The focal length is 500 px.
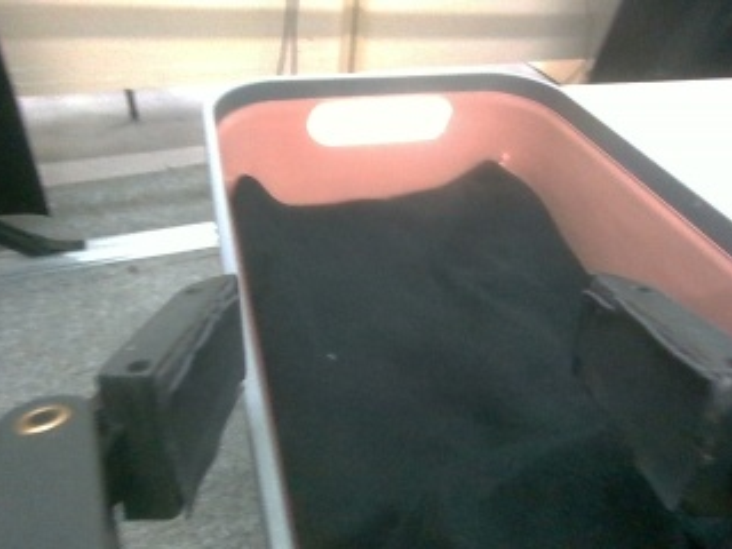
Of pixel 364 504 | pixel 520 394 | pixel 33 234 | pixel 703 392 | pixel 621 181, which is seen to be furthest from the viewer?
pixel 33 234

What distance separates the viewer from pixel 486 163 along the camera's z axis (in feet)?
1.025

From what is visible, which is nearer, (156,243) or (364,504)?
(364,504)

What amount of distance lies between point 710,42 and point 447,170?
1.528m

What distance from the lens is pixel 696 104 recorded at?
57.7 cm

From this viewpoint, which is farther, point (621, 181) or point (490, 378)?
point (621, 181)

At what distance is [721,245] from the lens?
19.8 cm

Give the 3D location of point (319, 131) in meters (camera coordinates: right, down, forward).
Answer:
(-0.026, -0.079, 0.274)

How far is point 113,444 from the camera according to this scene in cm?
6.6

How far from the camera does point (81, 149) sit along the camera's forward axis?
1519mm

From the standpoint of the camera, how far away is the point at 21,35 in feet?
3.767

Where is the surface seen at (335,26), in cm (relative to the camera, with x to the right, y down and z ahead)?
(-8.9, -71.6, 142.6)

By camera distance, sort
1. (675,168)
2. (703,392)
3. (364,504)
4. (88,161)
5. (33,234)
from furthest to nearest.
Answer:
(88,161)
(33,234)
(675,168)
(364,504)
(703,392)

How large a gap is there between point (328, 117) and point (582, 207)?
0.145m

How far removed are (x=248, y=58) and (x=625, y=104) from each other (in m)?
1.113

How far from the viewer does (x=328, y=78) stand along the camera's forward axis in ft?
0.848

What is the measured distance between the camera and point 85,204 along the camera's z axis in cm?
133.7

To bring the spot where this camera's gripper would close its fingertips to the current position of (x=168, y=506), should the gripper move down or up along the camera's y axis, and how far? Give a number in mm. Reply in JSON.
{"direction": "down", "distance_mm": 27}

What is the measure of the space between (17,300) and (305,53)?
987 millimetres

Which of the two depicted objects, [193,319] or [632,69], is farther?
[632,69]

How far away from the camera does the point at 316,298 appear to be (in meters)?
0.240

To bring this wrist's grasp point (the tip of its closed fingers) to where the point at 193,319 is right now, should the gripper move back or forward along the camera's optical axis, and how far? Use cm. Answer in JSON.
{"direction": "back", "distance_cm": 3.1}

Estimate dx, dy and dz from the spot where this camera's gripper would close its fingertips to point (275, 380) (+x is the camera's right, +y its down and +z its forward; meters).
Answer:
(-0.044, 0.034, 0.080)

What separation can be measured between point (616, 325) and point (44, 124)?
193.6cm

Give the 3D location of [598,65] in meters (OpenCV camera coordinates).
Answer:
(0.722, -0.651, 1.539)

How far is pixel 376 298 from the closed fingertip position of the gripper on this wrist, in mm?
128
